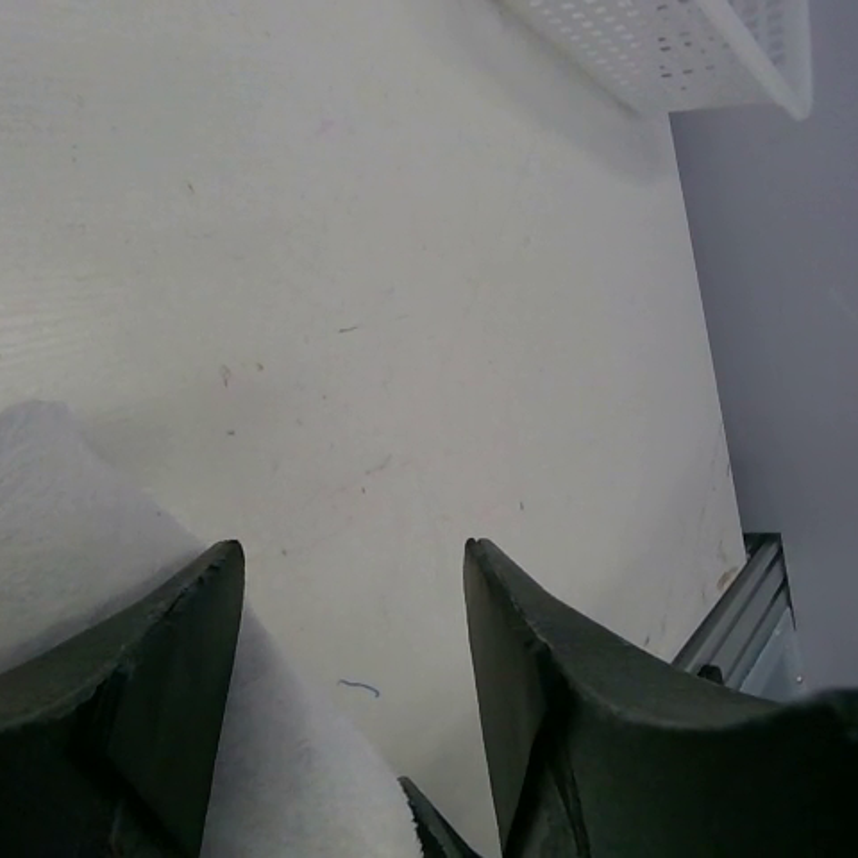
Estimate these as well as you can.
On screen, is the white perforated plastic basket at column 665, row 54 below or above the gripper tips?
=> above
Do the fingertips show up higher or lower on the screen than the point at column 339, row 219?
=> lower
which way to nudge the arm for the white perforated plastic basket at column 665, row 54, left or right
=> right
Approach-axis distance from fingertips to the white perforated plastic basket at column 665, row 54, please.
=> 13.4 inches
